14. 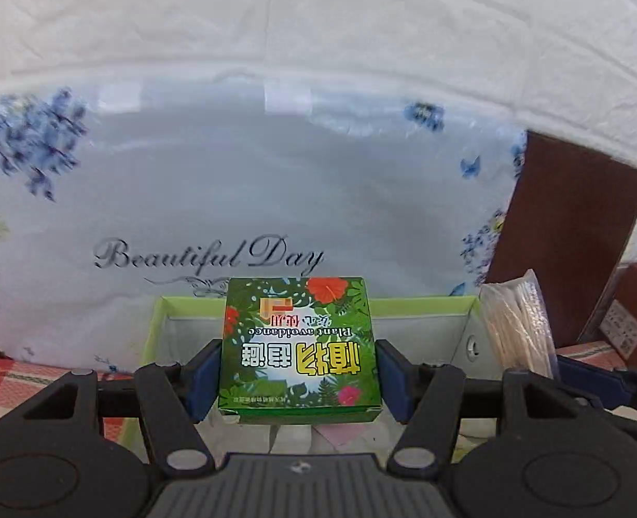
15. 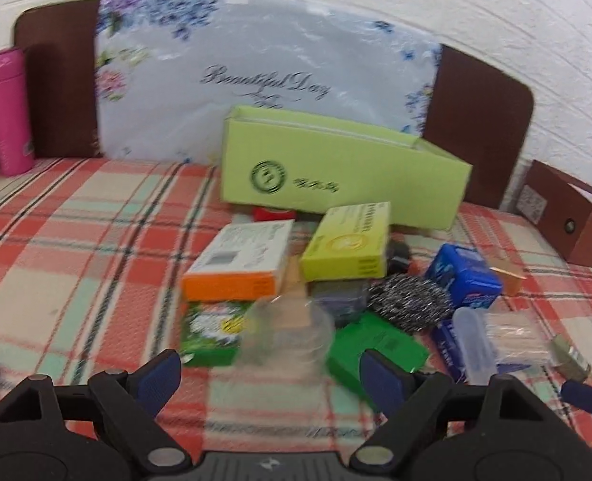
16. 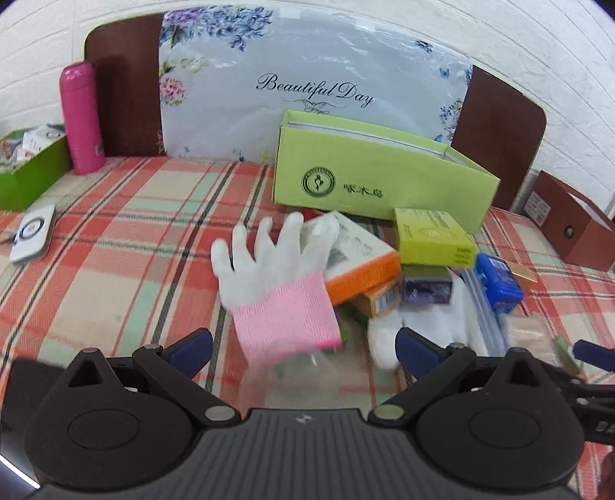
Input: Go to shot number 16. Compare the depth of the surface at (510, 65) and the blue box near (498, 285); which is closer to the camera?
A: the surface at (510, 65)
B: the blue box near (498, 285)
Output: B
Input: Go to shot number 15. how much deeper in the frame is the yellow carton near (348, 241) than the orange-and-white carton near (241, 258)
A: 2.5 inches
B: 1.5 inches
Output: B
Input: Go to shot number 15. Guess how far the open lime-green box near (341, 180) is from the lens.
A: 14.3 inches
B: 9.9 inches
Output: A
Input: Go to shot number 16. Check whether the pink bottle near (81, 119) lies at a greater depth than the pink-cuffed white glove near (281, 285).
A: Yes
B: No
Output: A
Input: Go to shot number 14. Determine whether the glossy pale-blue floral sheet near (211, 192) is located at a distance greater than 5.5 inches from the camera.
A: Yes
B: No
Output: A
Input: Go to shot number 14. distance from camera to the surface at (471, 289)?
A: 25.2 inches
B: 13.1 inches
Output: B
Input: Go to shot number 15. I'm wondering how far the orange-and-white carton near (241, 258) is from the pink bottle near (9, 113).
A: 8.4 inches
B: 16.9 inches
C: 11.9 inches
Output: B
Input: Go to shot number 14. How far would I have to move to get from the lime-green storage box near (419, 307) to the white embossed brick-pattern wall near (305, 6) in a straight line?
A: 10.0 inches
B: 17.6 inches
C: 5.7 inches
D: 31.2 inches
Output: A
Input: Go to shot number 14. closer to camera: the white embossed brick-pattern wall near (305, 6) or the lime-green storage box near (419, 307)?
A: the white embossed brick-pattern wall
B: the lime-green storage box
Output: A
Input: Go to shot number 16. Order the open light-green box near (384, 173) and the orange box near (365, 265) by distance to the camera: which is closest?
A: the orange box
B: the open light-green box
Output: A
